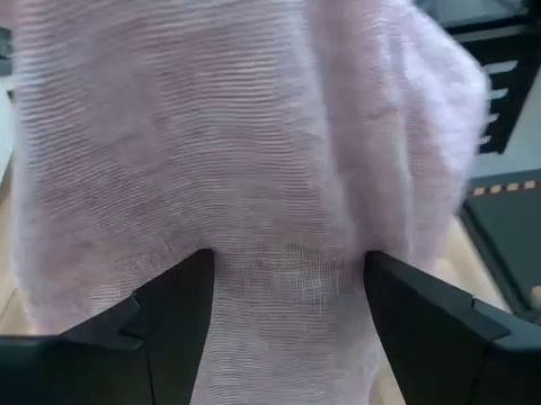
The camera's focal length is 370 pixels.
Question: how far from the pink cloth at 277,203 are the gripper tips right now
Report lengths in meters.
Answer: 0.020 meters

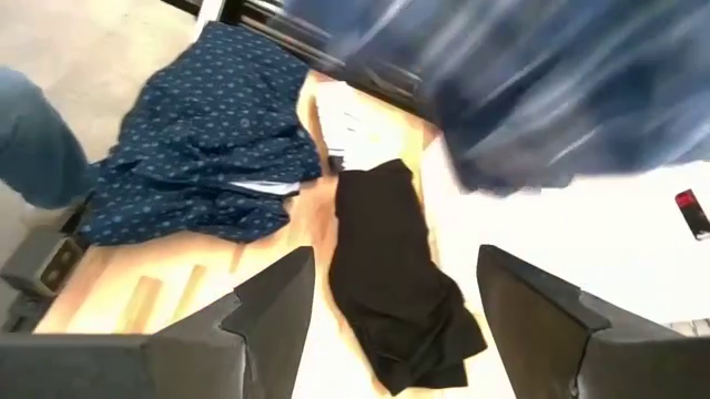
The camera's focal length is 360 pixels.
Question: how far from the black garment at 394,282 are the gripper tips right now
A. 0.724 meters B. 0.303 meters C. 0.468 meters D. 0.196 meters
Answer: B

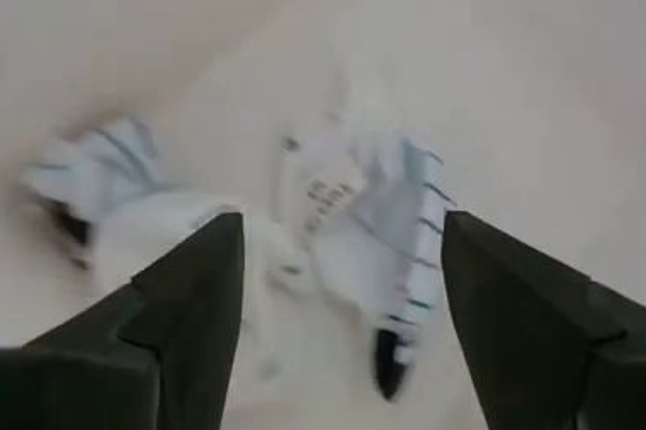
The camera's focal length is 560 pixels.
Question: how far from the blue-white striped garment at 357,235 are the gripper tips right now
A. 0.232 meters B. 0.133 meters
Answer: A

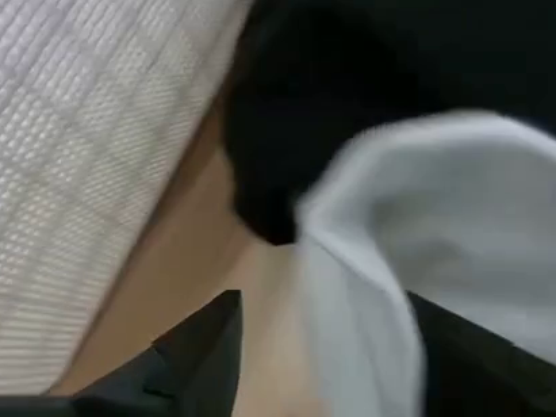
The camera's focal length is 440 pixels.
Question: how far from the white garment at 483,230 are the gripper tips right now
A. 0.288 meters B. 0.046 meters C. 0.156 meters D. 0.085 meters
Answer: B

